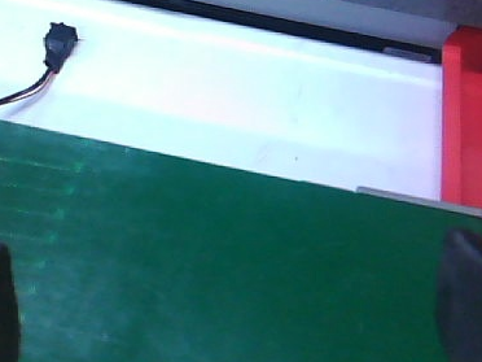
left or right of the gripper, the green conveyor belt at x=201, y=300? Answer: My answer: left.
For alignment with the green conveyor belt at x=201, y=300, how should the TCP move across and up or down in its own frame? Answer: The gripper should go 1.5 centimeters left and 13.5 centimeters down.
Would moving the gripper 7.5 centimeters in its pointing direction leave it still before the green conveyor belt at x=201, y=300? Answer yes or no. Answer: yes
